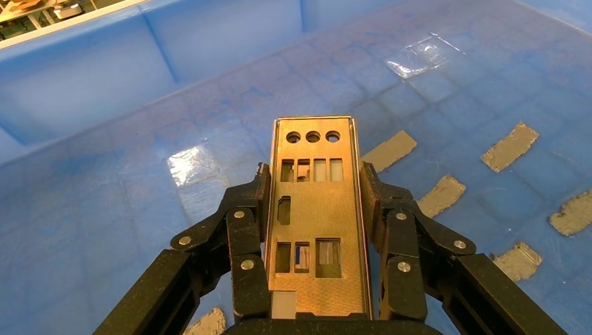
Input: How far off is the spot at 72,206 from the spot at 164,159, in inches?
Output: Approximately 2.7 in
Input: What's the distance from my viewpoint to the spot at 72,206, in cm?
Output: Approximately 22.2 cm
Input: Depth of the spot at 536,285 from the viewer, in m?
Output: Approximately 0.164 m
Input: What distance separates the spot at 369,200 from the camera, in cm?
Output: Approximately 14.4 cm
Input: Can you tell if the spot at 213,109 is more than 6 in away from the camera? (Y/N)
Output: Y
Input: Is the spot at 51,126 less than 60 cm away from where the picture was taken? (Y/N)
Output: Y
